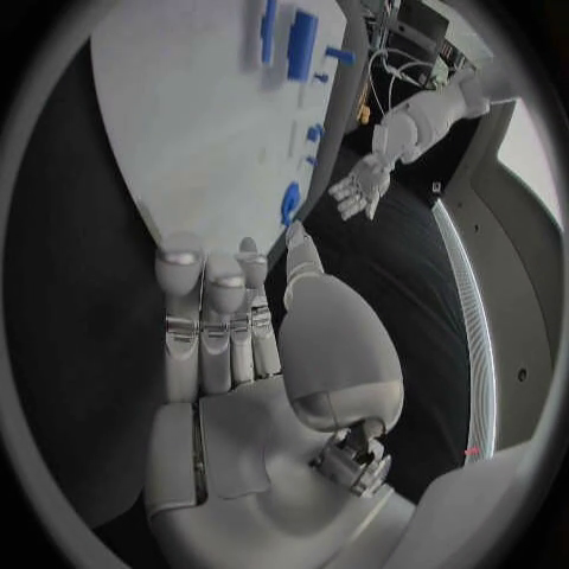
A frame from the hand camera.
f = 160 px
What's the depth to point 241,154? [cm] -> That's 14.0 cm.
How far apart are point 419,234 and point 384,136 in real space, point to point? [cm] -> approx 187.5 cm
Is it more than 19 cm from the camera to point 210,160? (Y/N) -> N
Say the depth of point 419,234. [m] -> Roughly 1.447 m.
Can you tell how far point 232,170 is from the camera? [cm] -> The camera is 14.0 cm from point 232,170.
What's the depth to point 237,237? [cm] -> I'd estimate 21.2 cm.
